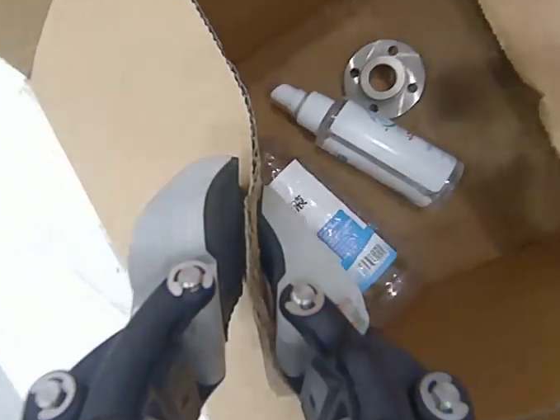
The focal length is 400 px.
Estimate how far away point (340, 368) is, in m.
0.076
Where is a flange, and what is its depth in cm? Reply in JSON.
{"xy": [383, 78], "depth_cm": 26.9}
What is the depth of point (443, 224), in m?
0.283
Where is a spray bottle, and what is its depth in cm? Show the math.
Pixel: (372, 147)
Opposite edges: (273, 89), (451, 190)
Size in the image = √((451 − 273)² + (190 − 89)²) = 205 px
Actual size ≈ 13.9 cm
Distance = focal length × actual size ÷ size in the image = 400 × 13.9 ÷ 205 = 27.1 cm
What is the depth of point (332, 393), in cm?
7.7
